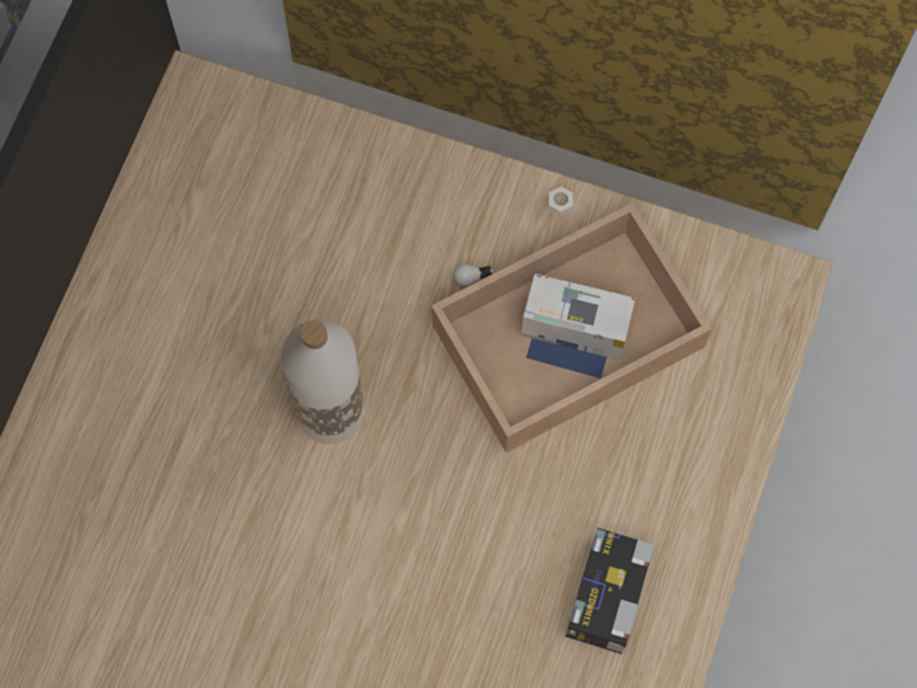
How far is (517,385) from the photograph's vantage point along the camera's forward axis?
7.936ft

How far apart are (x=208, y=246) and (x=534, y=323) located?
1.502ft

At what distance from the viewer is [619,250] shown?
8.141 feet

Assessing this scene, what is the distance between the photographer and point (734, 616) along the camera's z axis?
3007 mm

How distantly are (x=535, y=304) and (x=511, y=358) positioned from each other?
9.4 cm

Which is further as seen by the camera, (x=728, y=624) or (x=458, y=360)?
(x=728, y=624)

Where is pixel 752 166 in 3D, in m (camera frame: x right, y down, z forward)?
(0.491, -0.296, 3.093)

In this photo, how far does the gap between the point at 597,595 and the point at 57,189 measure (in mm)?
837

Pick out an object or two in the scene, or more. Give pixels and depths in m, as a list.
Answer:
- box (609,591): 2.267 m

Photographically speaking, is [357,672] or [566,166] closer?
[357,672]

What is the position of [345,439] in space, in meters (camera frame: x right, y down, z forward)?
(-0.146, 0.123, 2.390)

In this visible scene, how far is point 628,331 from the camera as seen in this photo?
8.019 ft

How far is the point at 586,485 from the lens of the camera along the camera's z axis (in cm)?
237.8

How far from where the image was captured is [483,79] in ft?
10.30

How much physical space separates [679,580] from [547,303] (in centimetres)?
39.0

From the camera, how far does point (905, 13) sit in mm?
2522

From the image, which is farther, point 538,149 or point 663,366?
point 538,149

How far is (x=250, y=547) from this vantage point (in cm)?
235.0
